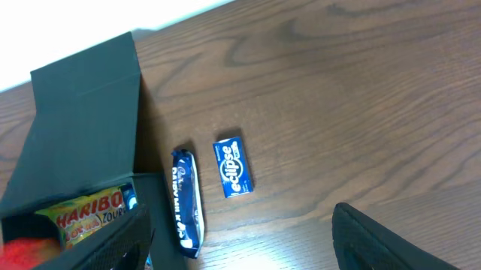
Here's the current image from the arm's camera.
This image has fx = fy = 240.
Prompt: Is the yellow packet at [80, 214] more or less of a hazard to an arm working on the right side of the view than to one on the left?
Response: less

Prompt: Of right or left, which half of the picture lacks the yellow packet at [80, 214]?
Response: right

